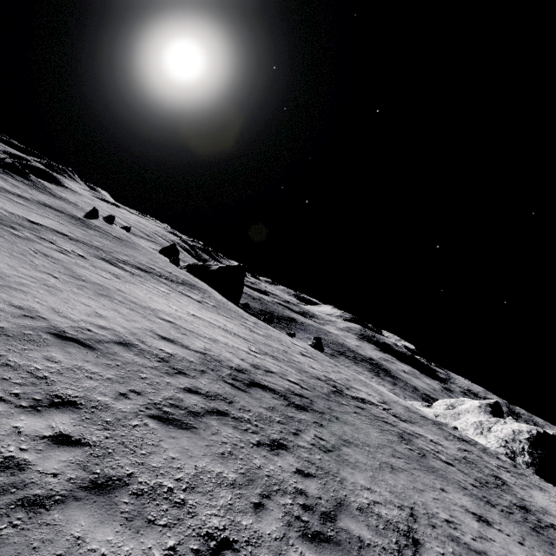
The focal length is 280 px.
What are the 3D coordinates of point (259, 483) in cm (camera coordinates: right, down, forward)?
(-43, 475, 643)

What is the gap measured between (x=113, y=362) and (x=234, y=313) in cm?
1920

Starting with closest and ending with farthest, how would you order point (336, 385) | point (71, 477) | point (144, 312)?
point (71, 477) → point (144, 312) → point (336, 385)

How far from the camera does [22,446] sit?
4484 millimetres

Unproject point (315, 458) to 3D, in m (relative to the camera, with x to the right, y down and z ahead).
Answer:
(1.20, 5.71, 8.81)

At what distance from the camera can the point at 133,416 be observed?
6.44m

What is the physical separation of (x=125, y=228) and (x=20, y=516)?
216 feet

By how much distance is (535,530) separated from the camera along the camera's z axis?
1226 centimetres

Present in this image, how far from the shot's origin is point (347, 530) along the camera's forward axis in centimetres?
641

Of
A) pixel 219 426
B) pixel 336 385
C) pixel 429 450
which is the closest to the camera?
pixel 219 426

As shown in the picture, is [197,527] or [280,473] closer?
[197,527]

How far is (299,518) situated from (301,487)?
41.4 inches

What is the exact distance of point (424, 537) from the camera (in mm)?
7691

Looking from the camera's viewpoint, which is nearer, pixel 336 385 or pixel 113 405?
pixel 113 405

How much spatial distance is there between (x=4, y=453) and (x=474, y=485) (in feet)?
61.7

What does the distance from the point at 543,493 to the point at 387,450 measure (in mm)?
16304

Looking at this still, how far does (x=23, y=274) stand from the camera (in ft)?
35.9

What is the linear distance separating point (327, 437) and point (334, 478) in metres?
2.57

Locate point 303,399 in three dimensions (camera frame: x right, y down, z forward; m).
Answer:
(1.26, 5.94, 13.63)

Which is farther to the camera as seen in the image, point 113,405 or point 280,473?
point 280,473

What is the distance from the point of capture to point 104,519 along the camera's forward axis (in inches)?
160

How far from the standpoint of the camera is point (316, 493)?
7.16 m

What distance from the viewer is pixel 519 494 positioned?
1619cm
